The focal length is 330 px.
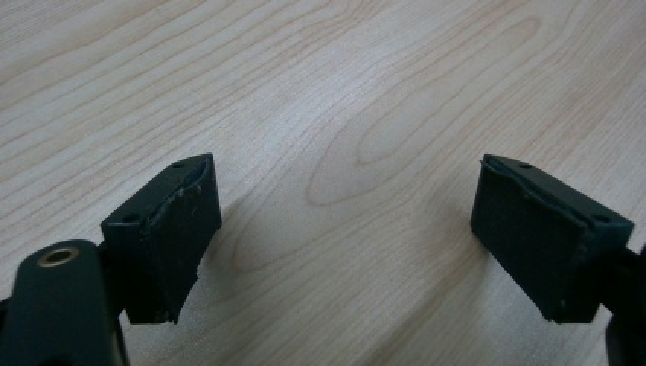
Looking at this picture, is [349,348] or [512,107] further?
[512,107]

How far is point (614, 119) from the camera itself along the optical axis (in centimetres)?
11.8

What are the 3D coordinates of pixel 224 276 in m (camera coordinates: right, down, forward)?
(-0.028, 0.027, 0.095)

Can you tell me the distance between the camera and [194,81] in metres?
0.125

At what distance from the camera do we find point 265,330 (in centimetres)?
8.9

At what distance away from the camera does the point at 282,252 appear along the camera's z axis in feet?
0.322

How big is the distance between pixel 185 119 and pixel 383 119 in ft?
0.232

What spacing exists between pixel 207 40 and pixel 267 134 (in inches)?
2.07

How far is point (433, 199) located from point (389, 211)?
15 mm

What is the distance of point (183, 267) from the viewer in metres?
0.071

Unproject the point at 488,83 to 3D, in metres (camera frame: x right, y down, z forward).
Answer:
(0.063, -0.038, 0.125)

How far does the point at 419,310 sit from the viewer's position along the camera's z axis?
92mm

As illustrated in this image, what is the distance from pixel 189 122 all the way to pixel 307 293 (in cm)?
7.2

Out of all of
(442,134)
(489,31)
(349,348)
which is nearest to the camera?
(349,348)

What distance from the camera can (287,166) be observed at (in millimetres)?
110

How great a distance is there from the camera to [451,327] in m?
0.090

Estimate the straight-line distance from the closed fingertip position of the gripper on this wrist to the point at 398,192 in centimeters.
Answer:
2.1

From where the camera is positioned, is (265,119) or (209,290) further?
(265,119)

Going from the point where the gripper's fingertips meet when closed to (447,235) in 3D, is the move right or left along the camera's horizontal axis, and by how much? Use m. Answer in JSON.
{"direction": "right", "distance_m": 0.033}

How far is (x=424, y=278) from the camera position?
9.5 centimetres

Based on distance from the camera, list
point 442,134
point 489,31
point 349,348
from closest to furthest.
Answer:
point 349,348, point 442,134, point 489,31

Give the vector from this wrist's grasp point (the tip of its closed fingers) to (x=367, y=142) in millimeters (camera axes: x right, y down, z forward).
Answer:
(11, -9, 6)

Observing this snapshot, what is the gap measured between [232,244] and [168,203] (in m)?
0.036

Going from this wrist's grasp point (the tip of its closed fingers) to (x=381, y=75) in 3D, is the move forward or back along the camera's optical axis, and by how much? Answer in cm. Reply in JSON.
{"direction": "forward", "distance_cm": 1.9}

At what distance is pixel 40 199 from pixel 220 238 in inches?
2.39

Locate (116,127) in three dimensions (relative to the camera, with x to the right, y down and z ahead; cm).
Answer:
(-7.3, -2.0, 11.6)

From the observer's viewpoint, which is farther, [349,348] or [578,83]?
[578,83]
